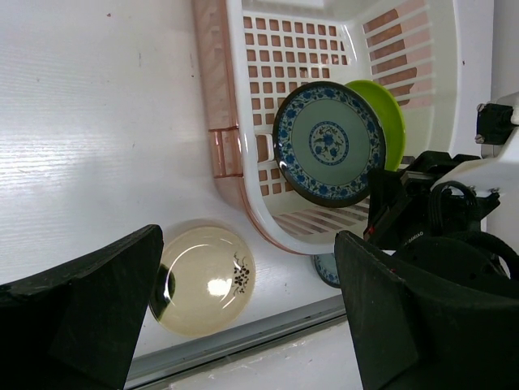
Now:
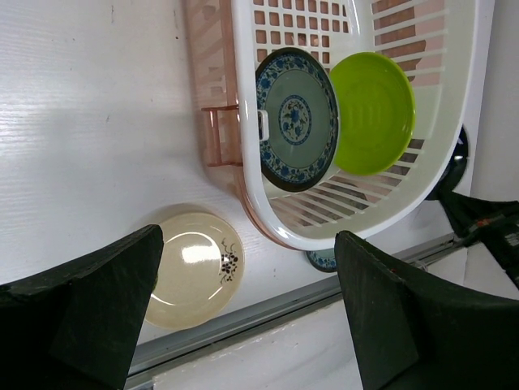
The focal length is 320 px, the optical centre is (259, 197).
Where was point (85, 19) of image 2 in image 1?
[117, 65]
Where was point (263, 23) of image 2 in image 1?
[267, 60]
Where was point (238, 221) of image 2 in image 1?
[249, 236]
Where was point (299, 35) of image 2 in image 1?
[301, 68]
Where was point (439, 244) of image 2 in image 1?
hidden
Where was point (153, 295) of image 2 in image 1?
[171, 303]
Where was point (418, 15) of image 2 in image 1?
[407, 46]
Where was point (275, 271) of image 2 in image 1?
[286, 286]
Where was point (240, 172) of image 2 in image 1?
[241, 182]
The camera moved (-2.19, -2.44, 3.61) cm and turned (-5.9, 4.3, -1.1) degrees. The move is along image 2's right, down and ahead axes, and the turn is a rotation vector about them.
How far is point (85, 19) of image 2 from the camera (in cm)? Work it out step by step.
In image 1: (117, 65)
Lens distortion: small
Corrected for the turn = (117, 65) rotated by (5.9, -4.3, 1.1) degrees = (82, 15)
Disparity in y = 15 - 19 = -4 px, too small to triangulate
Depth by eye ≈ 30.8 cm
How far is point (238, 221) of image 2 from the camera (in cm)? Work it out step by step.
In image 1: (249, 236)
Lens distortion: small
Corrected for the turn = (249, 236) rotated by (5.9, -4.3, 1.1) degrees = (225, 203)
Disparity in y = 203 - 221 = -18 px
Pixels from centre = 203 - 197 = 6 px
Depth = (focal length · move down - pixels from centre · move ahead) / disparity = (320 · (-2.44) - 6 · 3.61) / (-18) = (-780.8 - 21.66) / (-18) = -802.46 / (-18) = 44.6 cm
